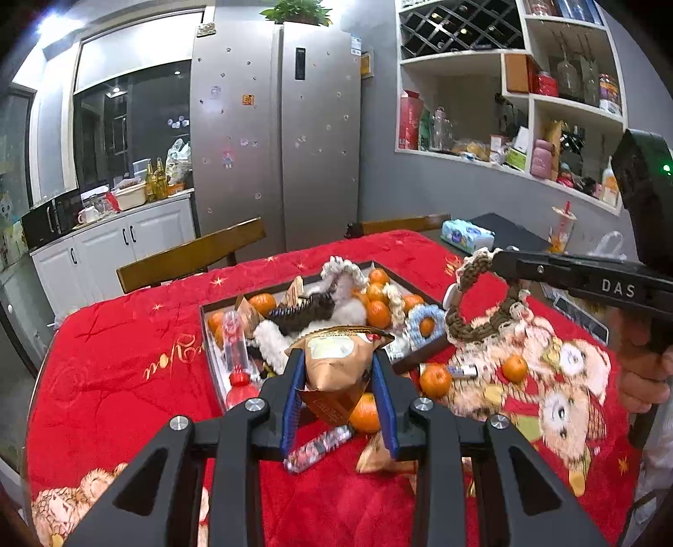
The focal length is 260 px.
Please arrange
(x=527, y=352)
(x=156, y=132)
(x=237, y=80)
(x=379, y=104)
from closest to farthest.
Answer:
(x=527, y=352) < (x=237, y=80) < (x=379, y=104) < (x=156, y=132)

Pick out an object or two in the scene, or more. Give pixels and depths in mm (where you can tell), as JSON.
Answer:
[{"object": "dark tray", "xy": [422, 356], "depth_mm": 299}, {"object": "candy tube", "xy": [319, 446], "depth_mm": 210}, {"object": "ring", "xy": [458, 332]}, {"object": "brown snack packet", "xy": [332, 372], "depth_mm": 98}]

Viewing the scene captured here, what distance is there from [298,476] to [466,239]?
671 mm

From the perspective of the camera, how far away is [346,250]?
0.598m

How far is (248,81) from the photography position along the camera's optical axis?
85.2 cm

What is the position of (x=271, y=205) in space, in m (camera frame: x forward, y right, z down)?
(1.229, -0.335, -0.420)

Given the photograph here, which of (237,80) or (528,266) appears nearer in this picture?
(528,266)

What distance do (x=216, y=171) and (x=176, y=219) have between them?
1.838 feet

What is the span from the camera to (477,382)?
277mm

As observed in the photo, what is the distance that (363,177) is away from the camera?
56.68 inches

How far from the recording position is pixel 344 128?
47.52 inches

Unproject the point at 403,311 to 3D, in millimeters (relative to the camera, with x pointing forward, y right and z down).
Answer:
(356, 94, 33)

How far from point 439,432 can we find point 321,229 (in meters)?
1.431

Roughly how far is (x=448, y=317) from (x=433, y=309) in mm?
141

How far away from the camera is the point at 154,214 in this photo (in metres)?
1.243

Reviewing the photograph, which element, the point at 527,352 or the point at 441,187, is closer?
the point at 527,352

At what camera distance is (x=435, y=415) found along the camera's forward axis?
70 mm

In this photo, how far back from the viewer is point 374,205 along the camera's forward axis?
143.8 cm
